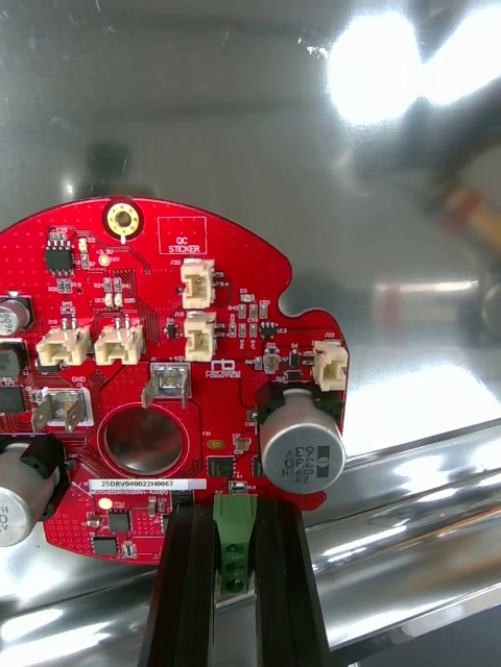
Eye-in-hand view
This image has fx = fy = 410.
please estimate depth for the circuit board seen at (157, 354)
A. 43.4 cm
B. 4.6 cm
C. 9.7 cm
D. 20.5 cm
C

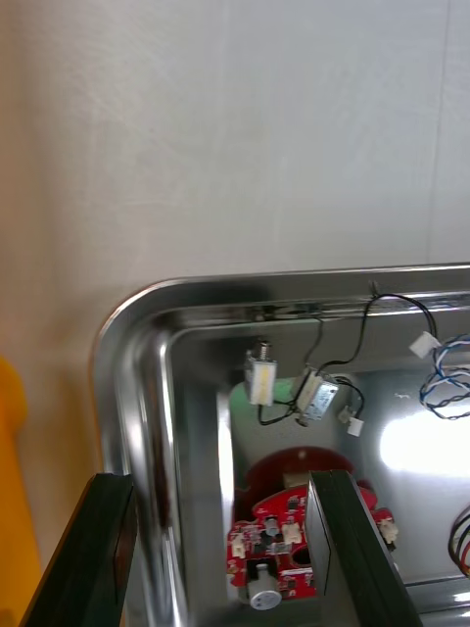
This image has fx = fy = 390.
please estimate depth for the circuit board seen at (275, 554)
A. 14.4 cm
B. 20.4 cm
B

